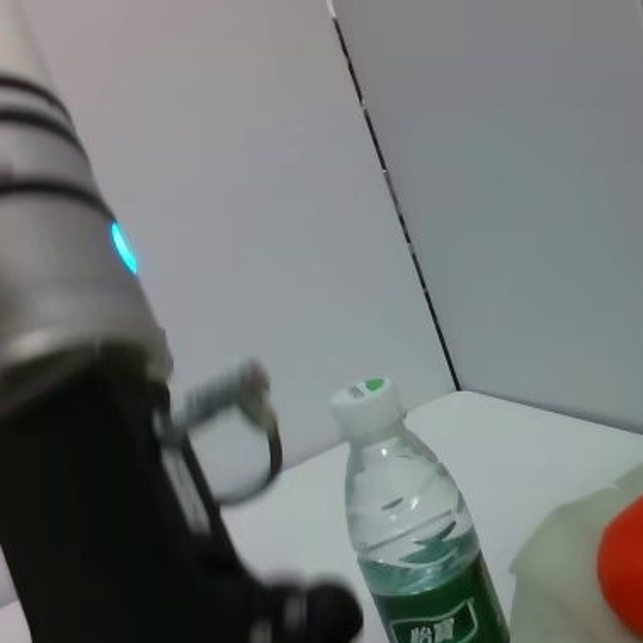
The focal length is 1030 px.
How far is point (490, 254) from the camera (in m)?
0.886
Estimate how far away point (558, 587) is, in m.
0.540
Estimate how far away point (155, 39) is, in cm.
86.8
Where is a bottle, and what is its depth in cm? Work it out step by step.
Location: (412, 528)
Opposite edges: (362, 573), (476, 531)
Size in pixels = √((476 − 362)² + (573 − 531)²) = 121 px
Real size ≈ 5.8 cm
Depth = focal length × real size ÷ size in pixels = 1030 × 5.8 ÷ 121 = 49.4 cm
